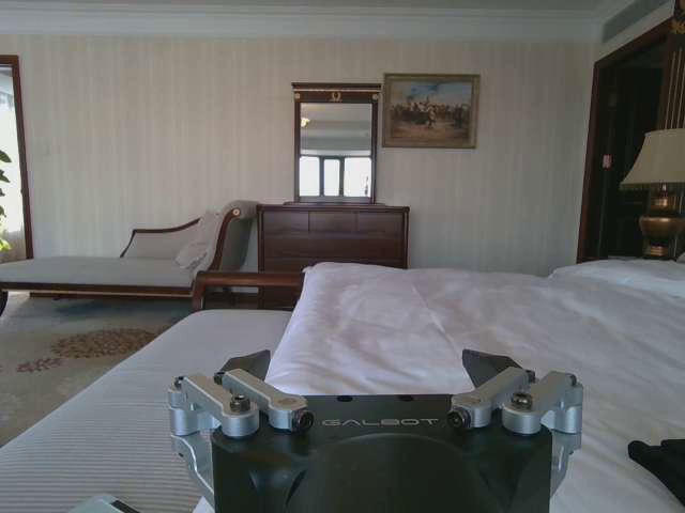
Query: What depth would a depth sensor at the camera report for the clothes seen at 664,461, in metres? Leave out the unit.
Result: 0.39
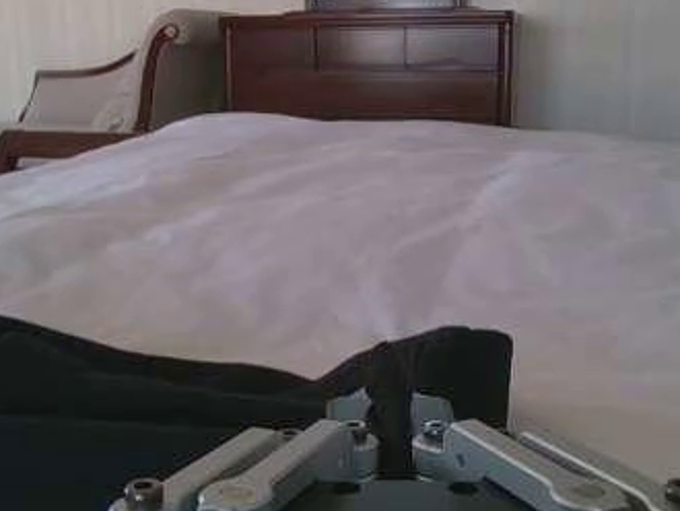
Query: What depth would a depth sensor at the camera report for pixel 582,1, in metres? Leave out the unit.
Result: 3.28
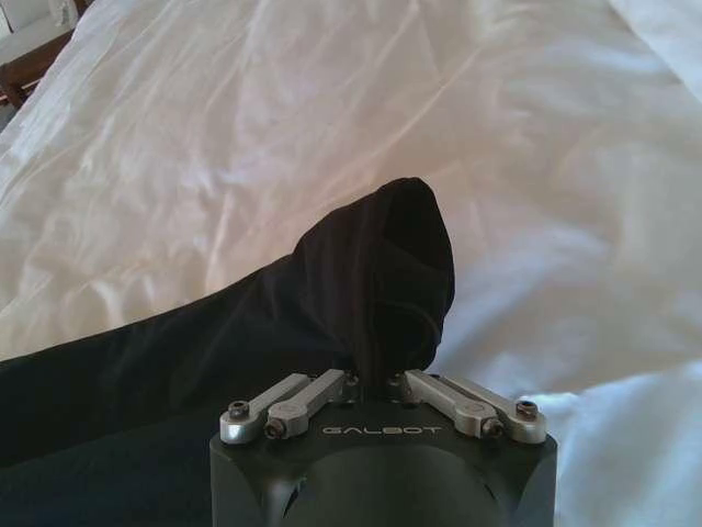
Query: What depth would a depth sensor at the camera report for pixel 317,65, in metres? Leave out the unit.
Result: 0.53
